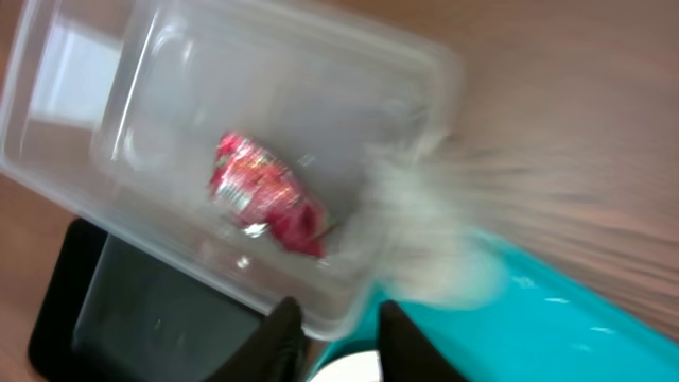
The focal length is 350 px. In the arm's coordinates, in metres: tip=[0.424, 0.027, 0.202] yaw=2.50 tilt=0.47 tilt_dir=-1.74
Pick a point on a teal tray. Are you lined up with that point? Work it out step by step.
Teal tray: at (550, 334)
Spot straight below the gripper: (394, 222)
Error right in the picture: about 0.125 m
Error up in the picture: about -0.085 m
Picture right, in the arm's axes = (cos(yaw), sin(yaw)) = (cos(2.50), sin(2.50)) = (-0.801, 0.598)
Picture up, in the arm's axes = (-sin(yaw), cos(yaw)) = (-0.598, -0.801)
Move = error right * picture right + error up * picture up = 0.125 * (-0.801, 0.598) + (-0.085) * (-0.598, -0.801) = (-0.049, 0.143) m
Target = tip + move = (0.424, 0.027) + (-0.049, 0.143) = (0.375, 0.170) m
Distance to move = sqrt((-0.049)^2 + 0.143^2) = 0.151 m
Lined up (within 0.02 m)? 0.151 >= 0.02, so no
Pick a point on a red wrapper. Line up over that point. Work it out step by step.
Red wrapper: at (258, 192)
Spot straight below the gripper: (394, 222)
Error right in the picture: about -0.119 m
Error up in the picture: about 0.025 m
Picture right, in the arm's axes = (cos(yaw), sin(yaw)) = (cos(2.50), sin(2.50)) = (-0.801, 0.598)
Picture up, in the arm's axes = (-sin(yaw), cos(yaw)) = (-0.598, -0.801)
Move = error right * picture right + error up * picture up = -0.119 * (-0.801, 0.598) + 0.025 * (-0.598, -0.801) = (0.080, -0.091) m
Target = tip + move = (0.424, 0.027) + (0.080, -0.091) = (0.504, -0.064) m
Distance to move = sqrt(0.080^2 + (-0.091)^2) = 0.121 m
Lined up before the move (within 0.02 m)? 0.121 >= 0.02, so no
